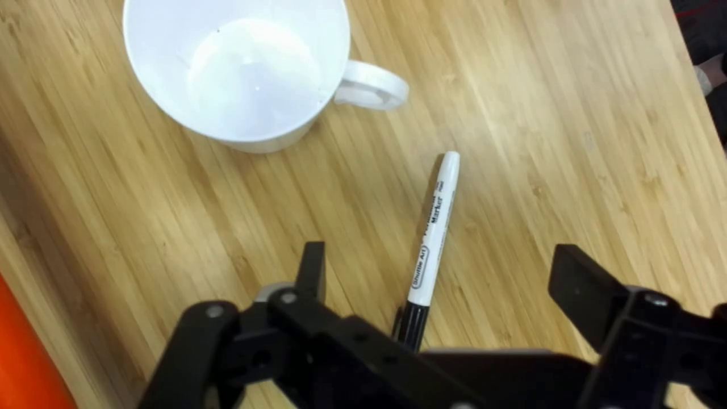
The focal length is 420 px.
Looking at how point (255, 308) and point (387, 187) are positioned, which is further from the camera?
point (387, 187)

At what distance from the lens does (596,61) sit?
25.2 centimetres

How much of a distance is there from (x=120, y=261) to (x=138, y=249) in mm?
10

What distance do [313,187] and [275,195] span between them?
0.02 m

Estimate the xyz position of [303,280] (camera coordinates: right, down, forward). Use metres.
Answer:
(-0.018, 0.023, 0.127)

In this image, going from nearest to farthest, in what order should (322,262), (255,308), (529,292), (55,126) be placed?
(255,308), (322,262), (55,126), (529,292)

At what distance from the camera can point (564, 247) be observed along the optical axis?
0.15 metres

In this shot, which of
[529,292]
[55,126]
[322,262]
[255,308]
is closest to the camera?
[255,308]

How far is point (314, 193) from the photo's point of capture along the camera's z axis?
223 mm

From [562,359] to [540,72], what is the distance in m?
0.20

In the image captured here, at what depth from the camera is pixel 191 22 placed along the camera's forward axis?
0.459 feet

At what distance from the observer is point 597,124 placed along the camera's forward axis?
0.830ft

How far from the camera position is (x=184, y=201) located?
0.21 m

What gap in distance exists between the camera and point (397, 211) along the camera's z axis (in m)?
0.23

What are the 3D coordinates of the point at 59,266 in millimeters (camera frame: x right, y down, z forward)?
(-147, 29, 202)

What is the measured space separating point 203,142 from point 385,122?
0.317 ft

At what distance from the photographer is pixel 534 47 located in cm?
24.4

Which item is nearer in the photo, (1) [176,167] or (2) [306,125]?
(2) [306,125]

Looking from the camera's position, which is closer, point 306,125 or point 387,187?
point 306,125

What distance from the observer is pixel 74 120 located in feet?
0.66

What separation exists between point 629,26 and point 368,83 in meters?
0.20

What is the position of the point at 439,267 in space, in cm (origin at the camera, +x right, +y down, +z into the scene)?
(4.3, 3.5, 23.8)

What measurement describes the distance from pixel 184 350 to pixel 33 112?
0.17 metres
